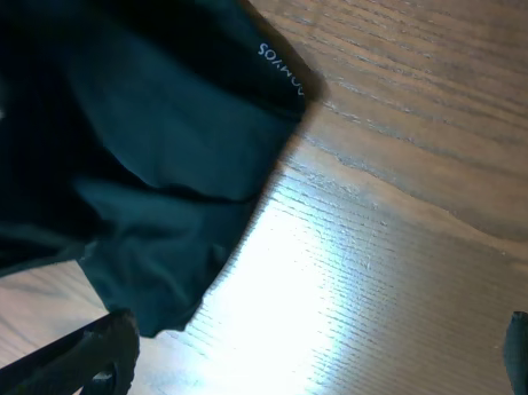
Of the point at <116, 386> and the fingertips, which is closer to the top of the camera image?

the fingertips

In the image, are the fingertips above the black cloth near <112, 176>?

no

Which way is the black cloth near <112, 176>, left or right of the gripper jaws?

left

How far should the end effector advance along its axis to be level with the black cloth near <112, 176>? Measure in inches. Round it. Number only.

7

